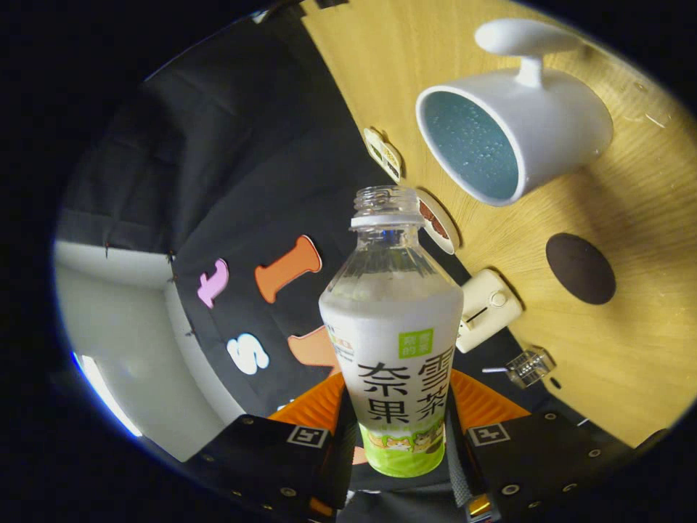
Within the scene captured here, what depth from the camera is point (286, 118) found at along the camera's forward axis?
1067 mm

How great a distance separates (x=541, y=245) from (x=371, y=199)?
243mm

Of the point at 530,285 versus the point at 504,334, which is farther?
the point at 504,334

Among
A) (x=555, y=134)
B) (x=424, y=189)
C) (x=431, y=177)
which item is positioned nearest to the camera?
(x=555, y=134)

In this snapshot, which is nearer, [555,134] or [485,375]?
[555,134]

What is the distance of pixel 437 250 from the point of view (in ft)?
2.25

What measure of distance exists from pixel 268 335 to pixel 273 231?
19.15 inches

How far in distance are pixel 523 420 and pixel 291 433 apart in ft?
0.29

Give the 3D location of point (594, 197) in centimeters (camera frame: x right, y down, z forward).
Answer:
(17.5, -6.0, 9.7)

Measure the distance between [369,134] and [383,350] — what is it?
0.65m

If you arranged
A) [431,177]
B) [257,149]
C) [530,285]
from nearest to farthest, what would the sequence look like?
1. [530,285]
2. [431,177]
3. [257,149]

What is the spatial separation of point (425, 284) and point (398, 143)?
1.649ft

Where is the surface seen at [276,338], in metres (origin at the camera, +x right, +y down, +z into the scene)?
(-0.295, 0.339, 0.868)

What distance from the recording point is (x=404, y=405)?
84mm

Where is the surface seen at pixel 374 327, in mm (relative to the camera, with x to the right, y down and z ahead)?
(8, 25, 76)

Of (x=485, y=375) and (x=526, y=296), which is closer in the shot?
(x=526, y=296)

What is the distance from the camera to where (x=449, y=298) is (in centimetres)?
7.9

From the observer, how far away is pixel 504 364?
54.9 cm

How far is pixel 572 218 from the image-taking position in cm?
13.6

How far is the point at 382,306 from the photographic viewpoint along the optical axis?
77 mm

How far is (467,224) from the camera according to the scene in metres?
0.40

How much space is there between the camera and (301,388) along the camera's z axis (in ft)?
2.60

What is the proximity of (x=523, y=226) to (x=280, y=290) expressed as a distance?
2.764 feet
